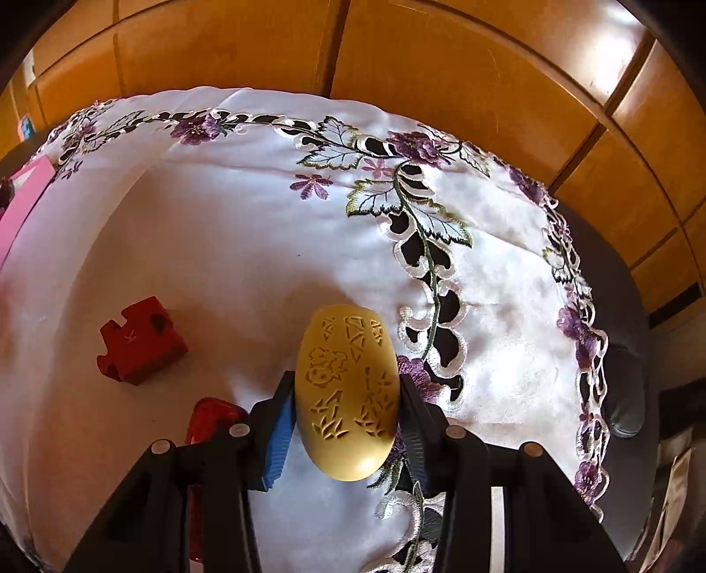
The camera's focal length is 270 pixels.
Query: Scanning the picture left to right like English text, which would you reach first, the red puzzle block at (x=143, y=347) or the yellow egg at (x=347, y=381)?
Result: The red puzzle block.
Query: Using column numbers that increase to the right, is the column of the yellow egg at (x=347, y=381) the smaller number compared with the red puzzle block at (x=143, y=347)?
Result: No.
